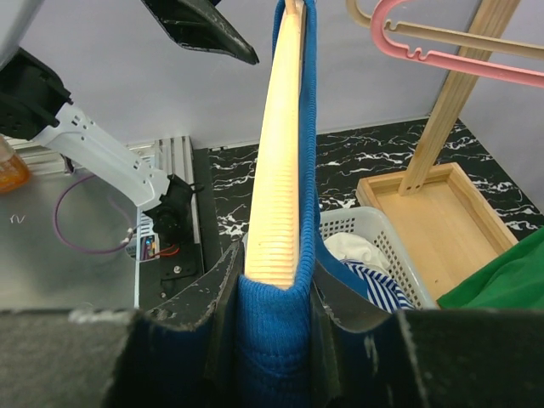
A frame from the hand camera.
Find the distance between the spot at pixel <273, 146> and the camera. A rough figure will do.
~12cm.

From the viewpoint of this shot, is the spot at pixel <270, 349> under 20cm away? True or false?
True.

How much distance separates the camera from the spot at pixel <439, 145>? A rough figure will do.
~64cm.

What is the distance between the camera and the spot at pixel <219, 52>? A rough figure will do.
~24cm.

Hey, which is nearer the camera, the spot at pixel <365, 181> or the spot at pixel <59, 329>?
The spot at pixel <59, 329>.

What depth does the camera see the spot at pixel <109, 45> at? A rough figure will do.
~68cm.

Find the distance between the spot at pixel <273, 146> and the spot at pixel <219, 52>. A rough figure will do.
~15cm.

